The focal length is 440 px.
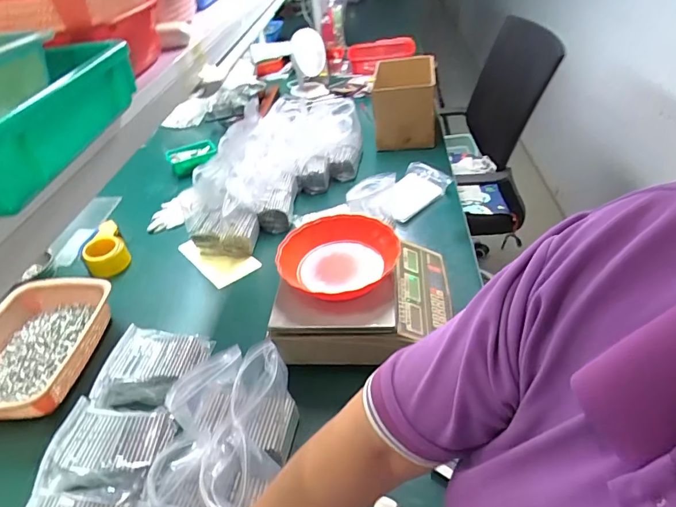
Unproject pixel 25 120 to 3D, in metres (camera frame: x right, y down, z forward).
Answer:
(-0.225, -0.096, 0.313)

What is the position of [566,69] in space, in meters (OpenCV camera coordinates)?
(0.606, -0.487, 1.155)

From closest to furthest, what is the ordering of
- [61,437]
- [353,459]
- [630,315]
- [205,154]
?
[630,315] < [353,459] < [61,437] < [205,154]

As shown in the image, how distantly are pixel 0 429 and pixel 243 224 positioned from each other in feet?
1.855

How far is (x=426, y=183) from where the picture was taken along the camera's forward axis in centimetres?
111.0

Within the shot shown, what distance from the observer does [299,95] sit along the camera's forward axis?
5.766ft

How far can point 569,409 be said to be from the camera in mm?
227

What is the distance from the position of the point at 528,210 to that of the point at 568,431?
1352 mm

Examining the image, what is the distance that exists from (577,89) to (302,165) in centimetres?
81.5

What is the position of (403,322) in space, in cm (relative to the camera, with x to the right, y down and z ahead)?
(10.8, 11.3, 71.6)

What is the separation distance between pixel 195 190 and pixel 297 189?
0.877 feet

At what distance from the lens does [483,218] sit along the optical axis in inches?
56.12

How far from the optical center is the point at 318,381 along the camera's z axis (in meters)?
0.723

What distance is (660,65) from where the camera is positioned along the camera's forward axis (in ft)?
4.336

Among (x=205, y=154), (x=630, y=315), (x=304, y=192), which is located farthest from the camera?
(x=205, y=154)

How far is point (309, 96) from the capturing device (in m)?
1.761

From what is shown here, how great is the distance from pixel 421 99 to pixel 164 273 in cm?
81.1

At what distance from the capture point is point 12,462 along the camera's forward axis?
69.4 cm

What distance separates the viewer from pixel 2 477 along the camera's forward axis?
0.679 metres

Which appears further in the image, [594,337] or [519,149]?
[519,149]

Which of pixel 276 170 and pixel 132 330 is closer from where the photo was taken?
pixel 132 330

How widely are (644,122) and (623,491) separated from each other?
62.63 inches

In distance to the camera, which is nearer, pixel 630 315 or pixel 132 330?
pixel 630 315
